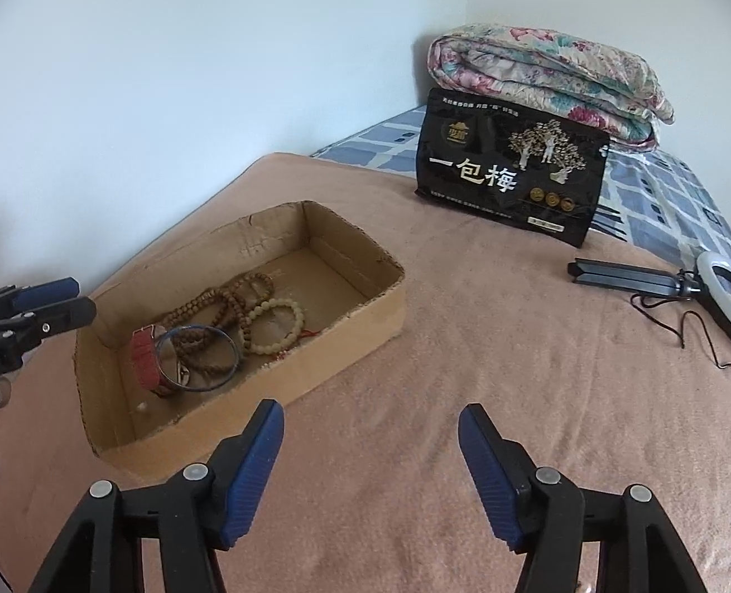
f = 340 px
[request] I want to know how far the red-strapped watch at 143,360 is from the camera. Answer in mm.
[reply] 205 mm
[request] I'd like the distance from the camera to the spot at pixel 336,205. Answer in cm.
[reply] 45.3 cm
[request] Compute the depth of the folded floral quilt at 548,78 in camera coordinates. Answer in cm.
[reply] 72.3 cm
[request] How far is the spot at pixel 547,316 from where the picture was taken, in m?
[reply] 0.295 m
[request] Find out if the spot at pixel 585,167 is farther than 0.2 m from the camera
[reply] yes
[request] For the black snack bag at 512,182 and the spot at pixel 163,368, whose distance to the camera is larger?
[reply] the black snack bag at 512,182
